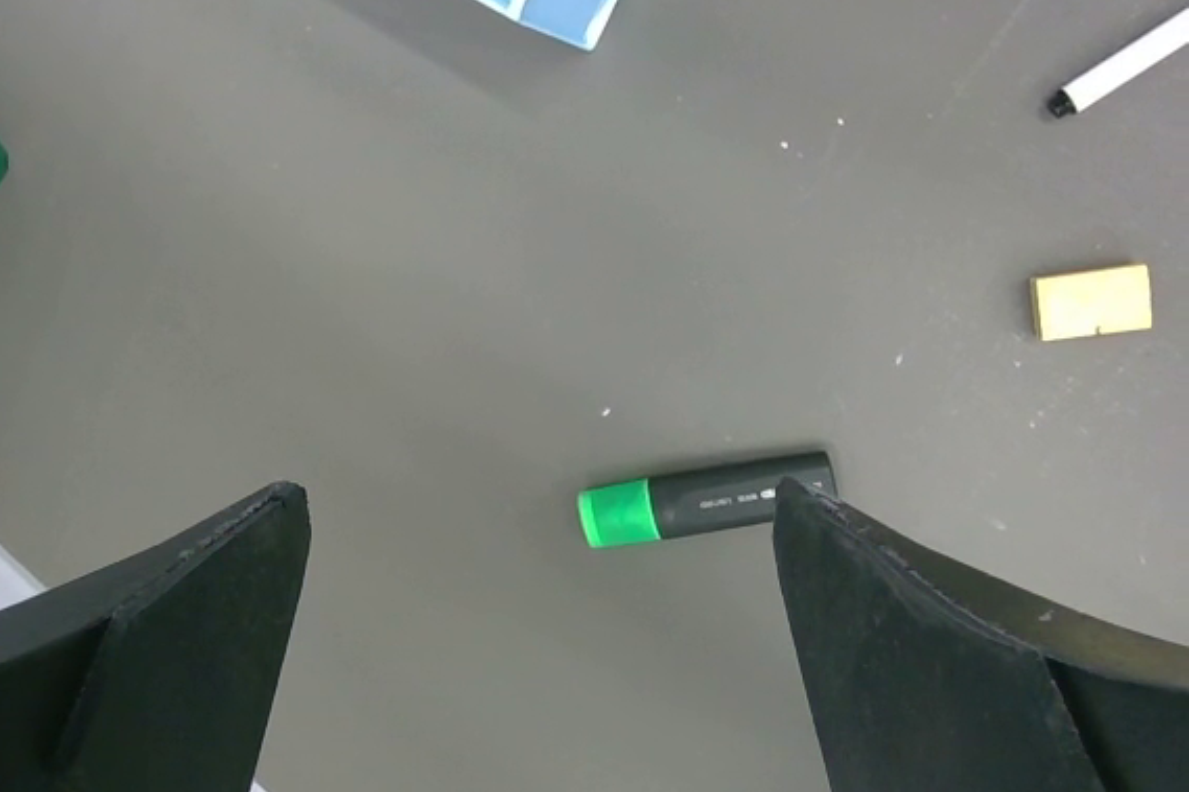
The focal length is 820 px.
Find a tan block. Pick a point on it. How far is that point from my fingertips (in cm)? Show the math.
Where the fingertips would meet: at (536, 501), depth ~ 14.9 cm
Tan block: at (1098, 301), depth ~ 27.5 cm
Ahead = object depth - fingertip depth = 27.5 - 14.9 = 12.6 cm
Right of the fingertips ~ 19.2 cm
Down from the fingertips ~ -5.1 cm
Straight-line distance = sqrt(ahead**2 + right**2 + down**2) = sqrt(12.6**2 + 19.2**2 + (-5.1)**2) = 23.5 cm
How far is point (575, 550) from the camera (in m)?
0.377
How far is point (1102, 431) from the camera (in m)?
0.291
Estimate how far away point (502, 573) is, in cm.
39.4
